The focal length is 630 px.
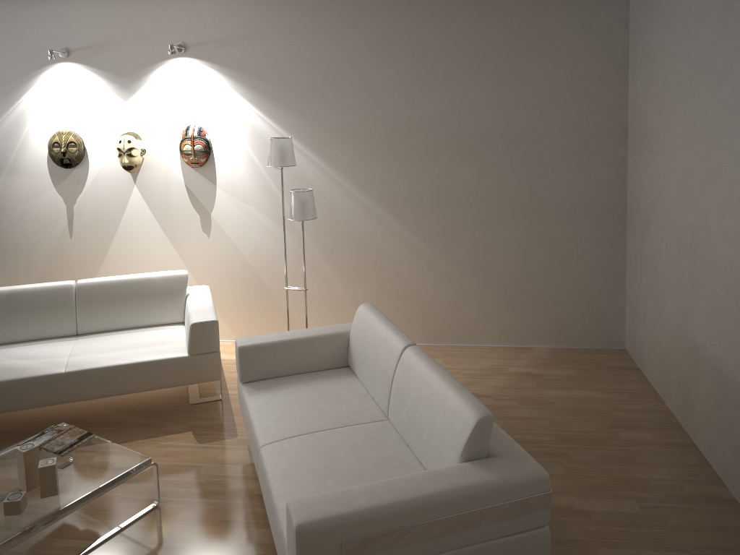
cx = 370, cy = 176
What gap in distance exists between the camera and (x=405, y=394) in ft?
9.10

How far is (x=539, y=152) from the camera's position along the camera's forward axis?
4.68 m

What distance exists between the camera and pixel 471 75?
469 centimetres

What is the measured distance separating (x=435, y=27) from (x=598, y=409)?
110 inches

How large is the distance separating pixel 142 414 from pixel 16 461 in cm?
124

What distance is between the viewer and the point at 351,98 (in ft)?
15.8

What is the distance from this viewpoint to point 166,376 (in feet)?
12.5

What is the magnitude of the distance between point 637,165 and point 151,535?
3.63 meters

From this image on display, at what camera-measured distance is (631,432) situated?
3.54 meters

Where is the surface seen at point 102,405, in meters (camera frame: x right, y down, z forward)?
(-1.72, 1.47, 4.06)

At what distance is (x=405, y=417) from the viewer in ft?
8.96

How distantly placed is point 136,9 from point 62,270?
2.24 m

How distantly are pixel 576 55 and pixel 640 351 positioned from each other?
2.13m

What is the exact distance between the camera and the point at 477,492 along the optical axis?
6.87 ft

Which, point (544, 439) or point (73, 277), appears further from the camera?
point (73, 277)

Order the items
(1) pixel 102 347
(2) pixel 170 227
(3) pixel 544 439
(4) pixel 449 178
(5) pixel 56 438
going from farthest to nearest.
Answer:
(2) pixel 170 227, (4) pixel 449 178, (1) pixel 102 347, (3) pixel 544 439, (5) pixel 56 438

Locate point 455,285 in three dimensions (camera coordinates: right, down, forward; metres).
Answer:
(0.66, 0.84, 4.86)

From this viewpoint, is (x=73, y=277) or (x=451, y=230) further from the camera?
(x=73, y=277)

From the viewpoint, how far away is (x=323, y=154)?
489cm

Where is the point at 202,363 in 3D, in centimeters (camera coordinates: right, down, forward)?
(-103, 115, 389)

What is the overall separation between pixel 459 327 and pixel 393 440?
87.4 inches

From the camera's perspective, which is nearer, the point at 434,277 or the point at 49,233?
the point at 434,277

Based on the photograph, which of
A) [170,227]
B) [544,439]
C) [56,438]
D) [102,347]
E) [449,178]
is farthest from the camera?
[170,227]
